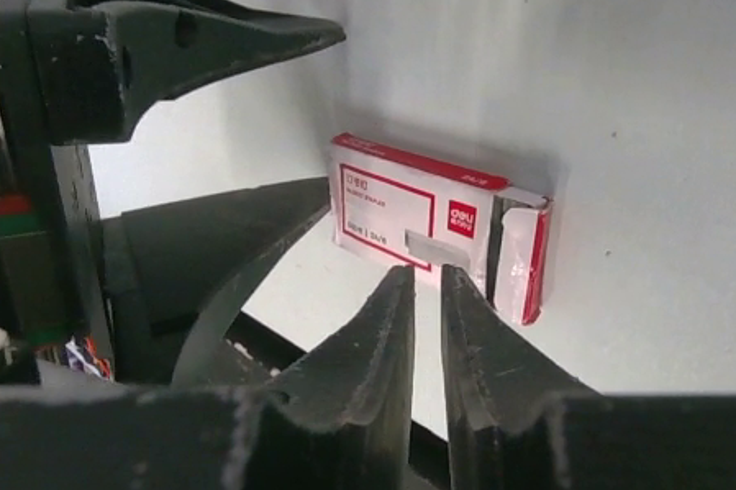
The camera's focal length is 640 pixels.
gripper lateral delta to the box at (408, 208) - 0.2 inches left.
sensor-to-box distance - 7.7 inches.
